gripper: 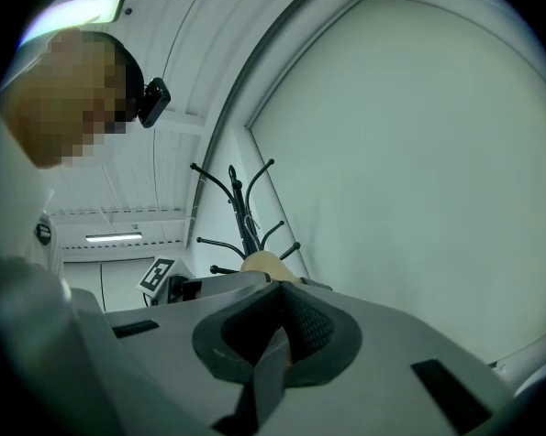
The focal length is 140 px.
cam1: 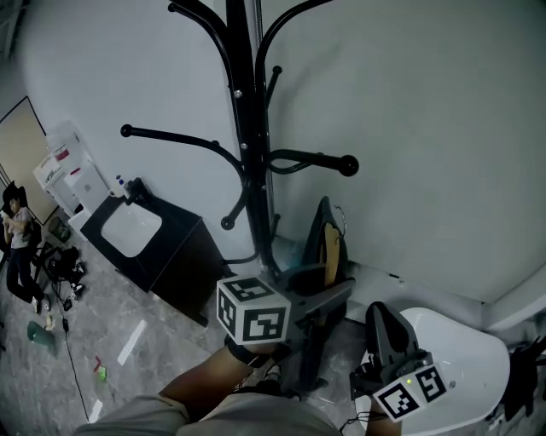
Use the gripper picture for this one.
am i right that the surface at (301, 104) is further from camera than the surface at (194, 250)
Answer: No.
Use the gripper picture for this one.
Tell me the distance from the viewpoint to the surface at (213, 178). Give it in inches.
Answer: 17.1in.
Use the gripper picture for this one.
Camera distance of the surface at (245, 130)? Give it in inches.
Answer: 44.0in.
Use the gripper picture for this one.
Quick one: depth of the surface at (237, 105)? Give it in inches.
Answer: 38.1in.
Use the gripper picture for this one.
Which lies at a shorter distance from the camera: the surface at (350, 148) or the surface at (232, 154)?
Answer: The surface at (350, 148).
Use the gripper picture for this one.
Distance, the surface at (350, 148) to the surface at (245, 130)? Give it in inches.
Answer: 38.6in.
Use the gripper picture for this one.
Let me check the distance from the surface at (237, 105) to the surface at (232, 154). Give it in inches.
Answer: 18.0in.
